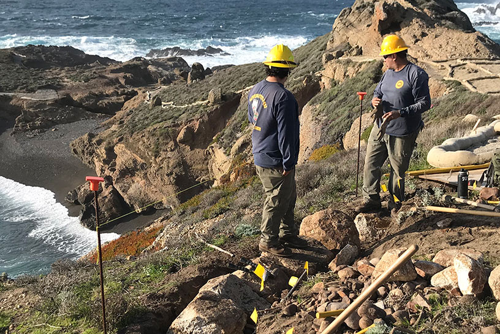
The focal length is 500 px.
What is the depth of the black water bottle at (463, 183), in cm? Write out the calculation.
Endpoints: (463, 168), (462, 198)
Physical size: about 36.4 cm
Size in the image = sqrt((463 - 462)^2 + (198 - 168)^2) = 30 px
Distance from the camera = focal length * physical size / size in the image = 500 * 36.4 / 30 = 606.7 cm
